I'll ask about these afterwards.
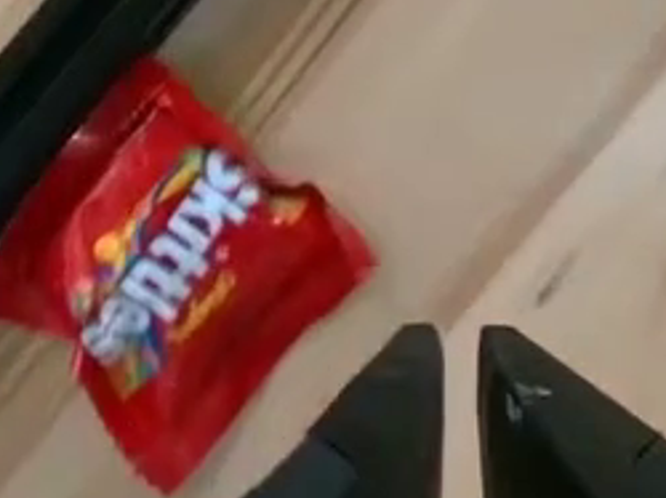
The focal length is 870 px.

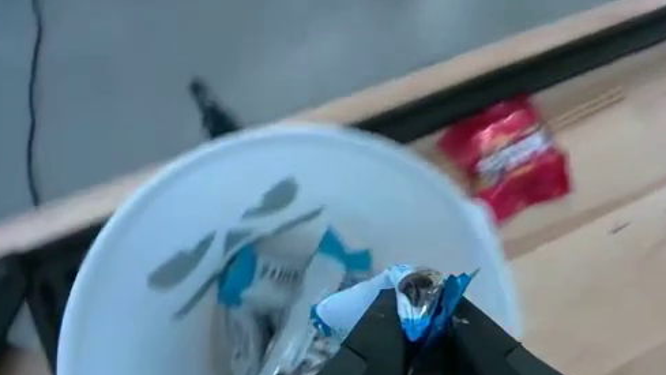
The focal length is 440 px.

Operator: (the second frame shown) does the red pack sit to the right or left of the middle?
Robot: Right.
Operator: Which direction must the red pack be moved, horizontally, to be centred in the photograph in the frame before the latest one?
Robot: Right.
